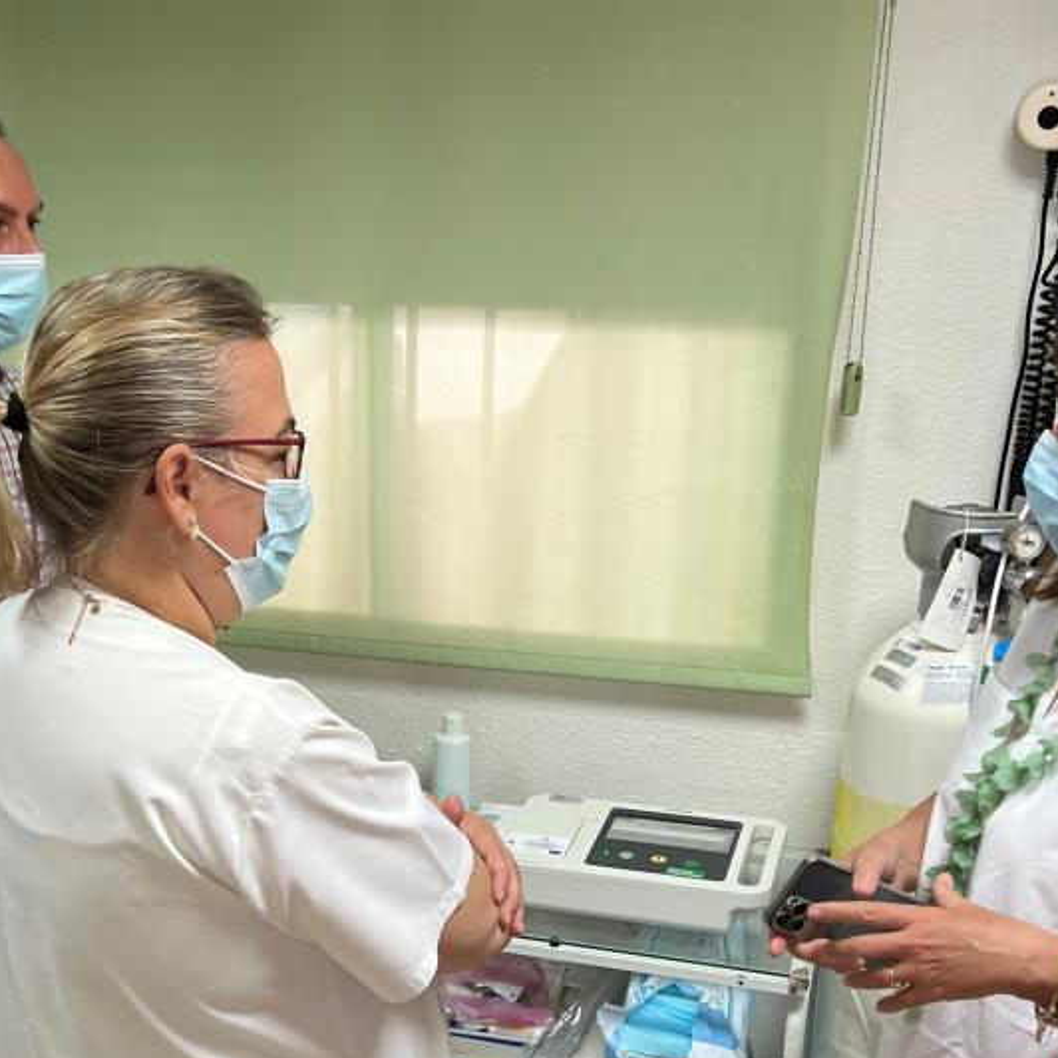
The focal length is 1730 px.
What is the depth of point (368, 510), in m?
1.68
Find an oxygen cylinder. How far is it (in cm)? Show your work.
Location: (899, 732)
Endpoints: (840, 856), (975, 631)
Apparent size = √((975 − 840)² + (856 − 631)²) = 262 px
Real size ≈ 21.4 cm
Depth = focal length × real size ÷ apparent size = 1730 × 21.4 ÷ 262 = 141.3 cm
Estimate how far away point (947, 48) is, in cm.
140.6
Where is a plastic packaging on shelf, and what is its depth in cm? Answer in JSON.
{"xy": [522, 1025], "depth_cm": 146.2}
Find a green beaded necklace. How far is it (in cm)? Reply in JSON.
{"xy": [1039, 760], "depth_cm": 108.9}
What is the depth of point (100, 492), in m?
0.91
